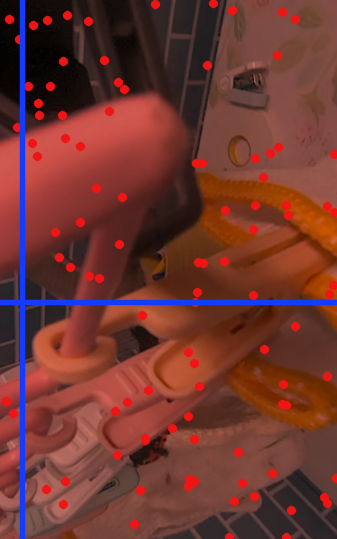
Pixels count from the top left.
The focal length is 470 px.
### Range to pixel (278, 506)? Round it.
68 cm from the camera.

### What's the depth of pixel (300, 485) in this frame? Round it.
71 cm from the camera.

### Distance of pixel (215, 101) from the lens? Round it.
About 64 cm.

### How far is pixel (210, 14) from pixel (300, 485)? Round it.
I'd say 69 cm.

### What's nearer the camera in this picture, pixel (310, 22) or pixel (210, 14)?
Pixel (310, 22) sits closer.

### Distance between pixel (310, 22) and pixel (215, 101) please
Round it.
16 cm or so.

